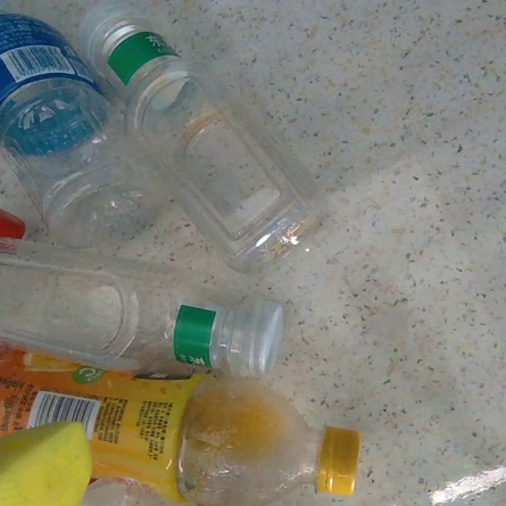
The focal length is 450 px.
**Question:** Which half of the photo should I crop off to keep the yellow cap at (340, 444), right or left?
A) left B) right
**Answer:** A

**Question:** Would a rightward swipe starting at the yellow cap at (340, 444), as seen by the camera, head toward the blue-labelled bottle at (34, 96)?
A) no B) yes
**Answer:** A

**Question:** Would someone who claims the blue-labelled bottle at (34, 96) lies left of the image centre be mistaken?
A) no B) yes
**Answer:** A

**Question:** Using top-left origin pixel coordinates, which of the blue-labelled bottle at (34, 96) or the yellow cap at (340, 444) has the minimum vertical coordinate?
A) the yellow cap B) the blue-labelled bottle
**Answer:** B

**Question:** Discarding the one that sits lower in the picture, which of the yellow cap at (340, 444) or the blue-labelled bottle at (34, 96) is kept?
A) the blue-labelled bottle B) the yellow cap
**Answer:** A

